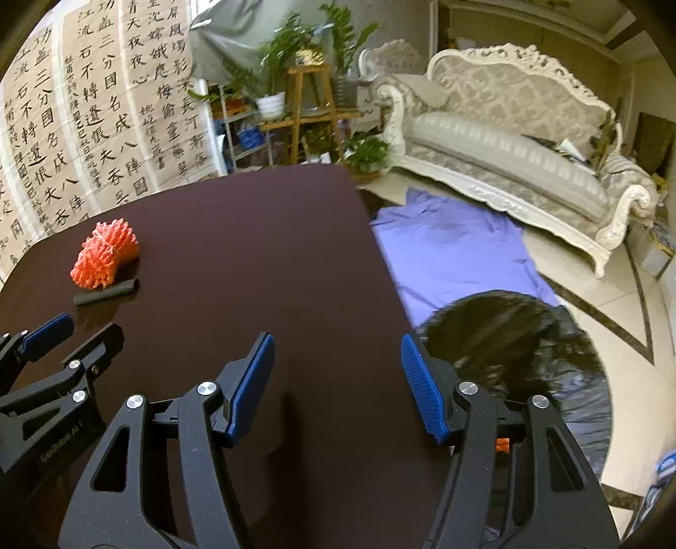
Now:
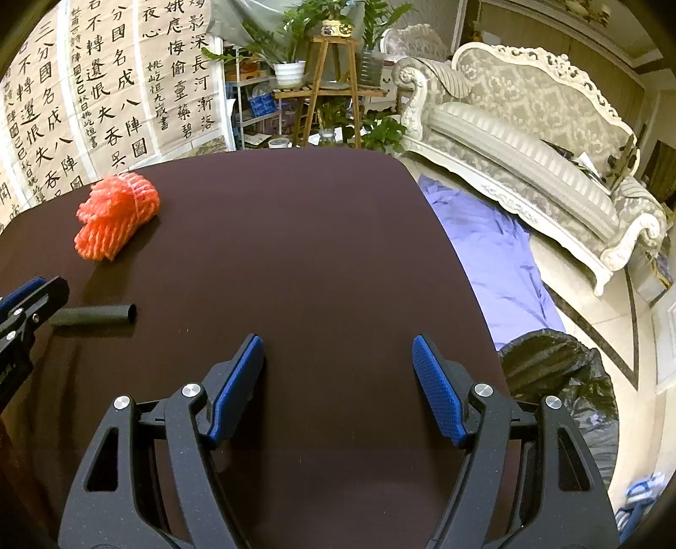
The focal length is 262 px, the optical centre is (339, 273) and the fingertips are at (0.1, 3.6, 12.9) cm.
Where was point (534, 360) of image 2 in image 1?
[495, 325]
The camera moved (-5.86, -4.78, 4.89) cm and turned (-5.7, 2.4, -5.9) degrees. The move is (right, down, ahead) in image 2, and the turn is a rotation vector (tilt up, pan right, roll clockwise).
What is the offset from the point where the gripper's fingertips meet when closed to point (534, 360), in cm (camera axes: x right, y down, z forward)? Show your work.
Same point in image 1: (495, 325)
Lens distortion: too large to triangulate
Estimated depth ≈ 22.6 cm
Right of the camera ≈ 22.4 cm
Down from the camera ≈ 10.0 cm
Offset = (right, down, depth) - fingertips = (22.4, 10.0, 22.6) - (0.1, 3.6, 12.9) = (22.3, 6.4, 9.7) cm
Would closing now pinch that exact spot? no
